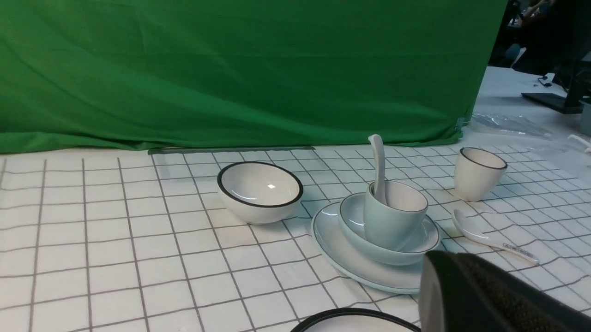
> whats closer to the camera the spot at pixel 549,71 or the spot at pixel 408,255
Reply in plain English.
Comparing the spot at pixel 549,71 and the spot at pixel 408,255, the smaller distance from the camera belongs to the spot at pixel 408,255.
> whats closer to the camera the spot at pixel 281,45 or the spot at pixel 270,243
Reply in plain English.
Comparing the spot at pixel 281,45 and the spot at pixel 270,243, the smaller distance from the camera belongs to the spot at pixel 270,243.
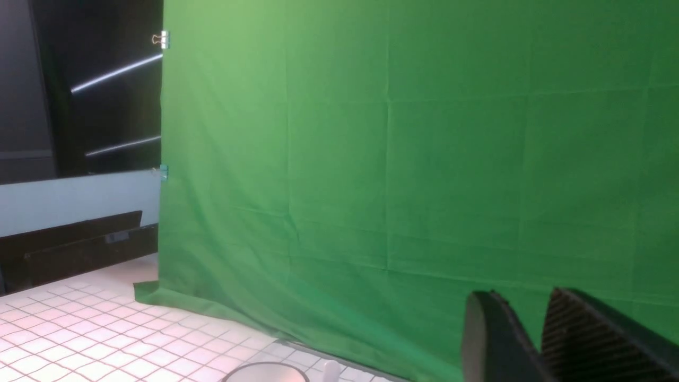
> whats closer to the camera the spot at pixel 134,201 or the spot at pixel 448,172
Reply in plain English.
Comparing the spot at pixel 134,201 and the spot at pixel 448,172, the smaller distance from the camera belongs to the spot at pixel 448,172.
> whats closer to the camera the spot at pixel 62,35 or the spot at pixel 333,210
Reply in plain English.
Comparing the spot at pixel 62,35 and the spot at pixel 333,210, the smaller distance from the camera belongs to the spot at pixel 333,210.
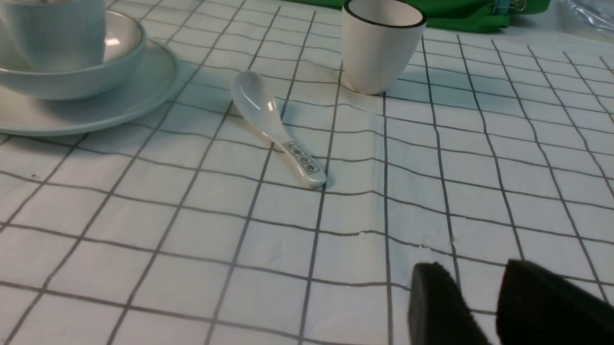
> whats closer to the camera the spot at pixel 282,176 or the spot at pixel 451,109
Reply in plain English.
Comparing the spot at pixel 282,176 and the spot at pixel 451,109, the smaller distance from the camera belongs to the spot at pixel 282,176.
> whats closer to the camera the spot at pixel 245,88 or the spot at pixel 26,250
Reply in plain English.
Comparing the spot at pixel 245,88 and the spot at pixel 26,250, the smaller distance from the camera belongs to the spot at pixel 26,250.
